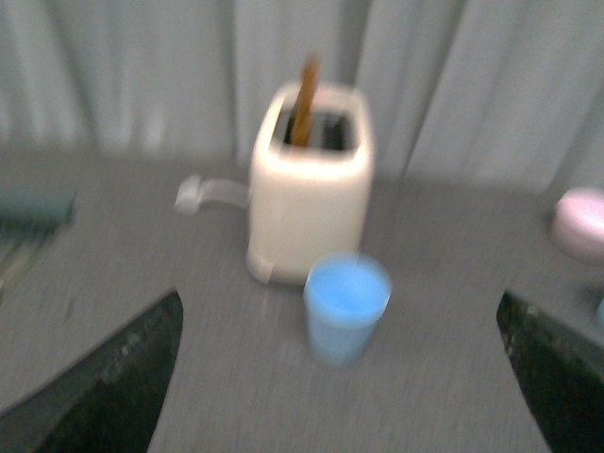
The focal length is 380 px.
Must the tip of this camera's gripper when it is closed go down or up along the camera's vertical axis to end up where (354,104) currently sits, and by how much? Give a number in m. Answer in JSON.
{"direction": "up", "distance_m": 0.176}

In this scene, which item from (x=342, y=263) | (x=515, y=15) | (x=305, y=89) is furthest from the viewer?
(x=515, y=15)

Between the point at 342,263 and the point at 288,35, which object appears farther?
the point at 288,35

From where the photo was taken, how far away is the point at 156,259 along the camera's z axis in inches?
18.54

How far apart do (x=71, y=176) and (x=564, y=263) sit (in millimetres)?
748

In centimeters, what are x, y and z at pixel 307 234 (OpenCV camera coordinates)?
(0.6, 0.3, 40.5)

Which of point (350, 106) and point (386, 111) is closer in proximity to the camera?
point (350, 106)

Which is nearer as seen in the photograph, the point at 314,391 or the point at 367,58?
the point at 314,391

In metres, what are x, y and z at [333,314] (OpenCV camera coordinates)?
(0.028, 0.073, 0.334)

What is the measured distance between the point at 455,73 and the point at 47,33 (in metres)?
0.625

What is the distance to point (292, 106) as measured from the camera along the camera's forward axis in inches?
17.31

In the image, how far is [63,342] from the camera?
1.237ft

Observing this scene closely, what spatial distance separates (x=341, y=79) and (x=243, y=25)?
169mm

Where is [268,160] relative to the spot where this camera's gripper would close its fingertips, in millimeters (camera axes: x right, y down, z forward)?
(-42, -88, 266)

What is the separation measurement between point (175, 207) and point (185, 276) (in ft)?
0.461

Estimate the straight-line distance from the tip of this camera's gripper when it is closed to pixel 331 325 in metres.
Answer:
0.252

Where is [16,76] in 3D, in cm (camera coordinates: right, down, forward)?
(-47.6, -25.9, 62.4)

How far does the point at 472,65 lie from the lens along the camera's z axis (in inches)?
21.52

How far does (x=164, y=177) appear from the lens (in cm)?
60.4

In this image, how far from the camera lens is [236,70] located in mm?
600

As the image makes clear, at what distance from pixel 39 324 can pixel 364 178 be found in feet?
1.215

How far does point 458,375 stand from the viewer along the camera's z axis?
1.241ft

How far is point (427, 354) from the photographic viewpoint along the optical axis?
0.395m

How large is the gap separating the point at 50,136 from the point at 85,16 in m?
0.235

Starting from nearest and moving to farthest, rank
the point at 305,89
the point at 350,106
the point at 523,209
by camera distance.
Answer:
1. the point at 305,89
2. the point at 350,106
3. the point at 523,209

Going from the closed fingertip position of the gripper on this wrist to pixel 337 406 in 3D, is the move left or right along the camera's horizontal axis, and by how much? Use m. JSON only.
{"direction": "right", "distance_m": 0.023}

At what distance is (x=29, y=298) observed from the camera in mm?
414
